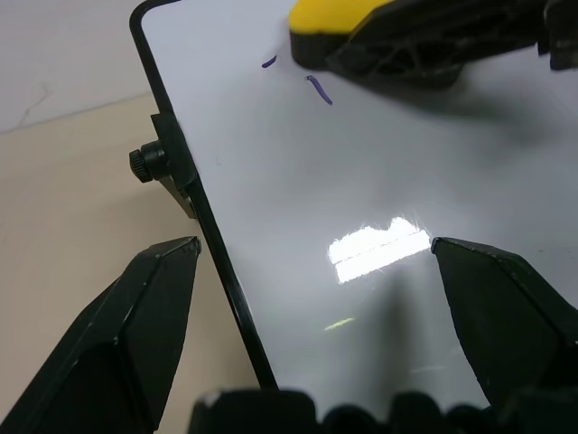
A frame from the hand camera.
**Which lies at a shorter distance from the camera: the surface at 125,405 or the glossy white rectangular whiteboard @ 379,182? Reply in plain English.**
Looking at the surface at 125,405 and the glossy white rectangular whiteboard @ 379,182, what sits nearer the lens is the surface at 125,405.

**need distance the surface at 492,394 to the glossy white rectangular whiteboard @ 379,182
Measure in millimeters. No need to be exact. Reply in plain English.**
As the crow flies, the surface at 492,394 to the glossy white rectangular whiteboard @ 379,182 is 77 mm.

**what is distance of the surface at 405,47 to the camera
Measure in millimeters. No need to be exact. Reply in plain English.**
The z-distance from the camera to the surface at 405,47 is 117 mm.

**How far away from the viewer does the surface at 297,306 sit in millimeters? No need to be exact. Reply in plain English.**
Relative to the camera, the surface at 297,306 sits at a depth of 115 mm.

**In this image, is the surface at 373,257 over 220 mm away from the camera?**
No

